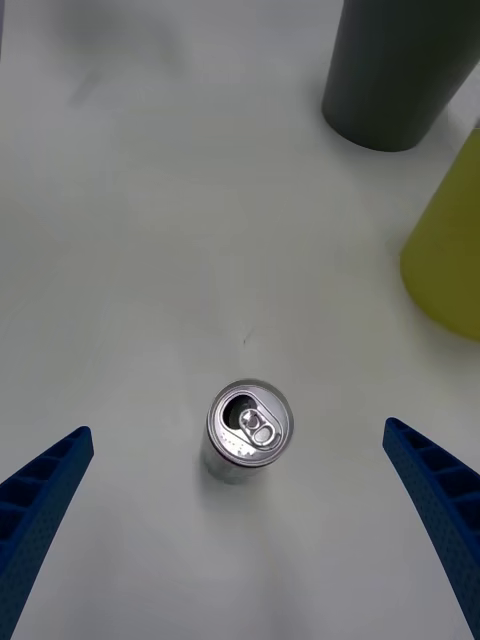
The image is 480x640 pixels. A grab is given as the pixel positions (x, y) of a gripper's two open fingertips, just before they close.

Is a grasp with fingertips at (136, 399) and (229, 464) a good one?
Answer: No

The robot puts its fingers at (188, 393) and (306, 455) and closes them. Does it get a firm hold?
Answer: Yes

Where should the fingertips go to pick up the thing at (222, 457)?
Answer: [[197, 398], [289, 467]]

